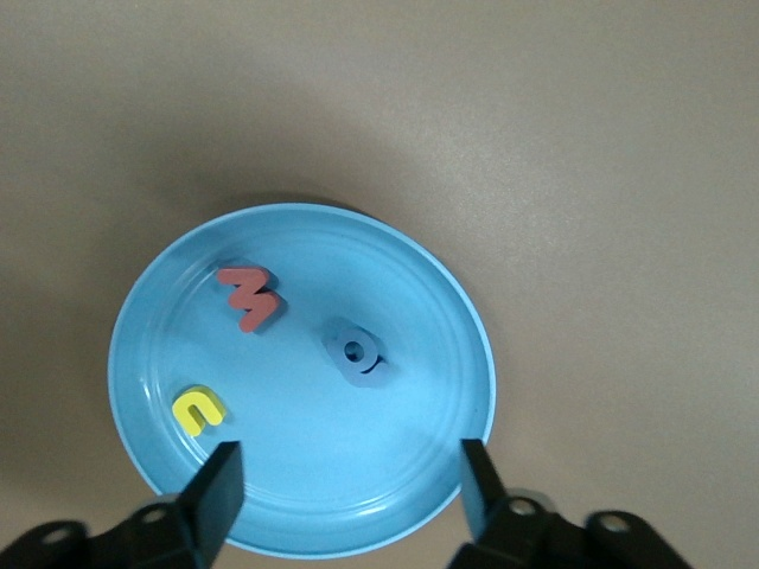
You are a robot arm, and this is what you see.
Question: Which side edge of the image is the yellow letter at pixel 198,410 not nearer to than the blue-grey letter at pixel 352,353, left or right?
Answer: right

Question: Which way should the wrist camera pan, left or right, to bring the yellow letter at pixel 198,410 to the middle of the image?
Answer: left

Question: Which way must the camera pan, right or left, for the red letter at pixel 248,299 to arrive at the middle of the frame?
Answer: left

